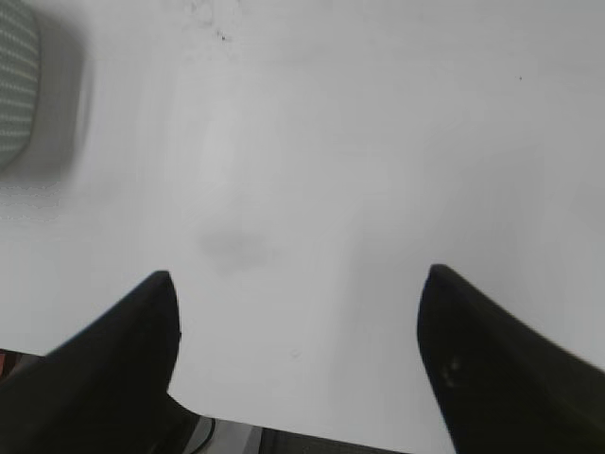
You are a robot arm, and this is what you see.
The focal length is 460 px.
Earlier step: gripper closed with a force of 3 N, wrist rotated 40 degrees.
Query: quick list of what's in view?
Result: Two dark gripper fingers, a pale tabletop with a few marks, part of a ridged greyish object at the upper left, and some dark clutter past the table's bottom edge.
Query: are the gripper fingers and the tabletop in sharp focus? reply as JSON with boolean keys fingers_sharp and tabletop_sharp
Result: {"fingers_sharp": false, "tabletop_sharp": true}
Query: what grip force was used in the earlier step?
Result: The gripper closed with a force of 3 N.
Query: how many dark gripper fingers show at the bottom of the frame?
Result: Two
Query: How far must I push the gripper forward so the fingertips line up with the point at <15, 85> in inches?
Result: 9.6 in
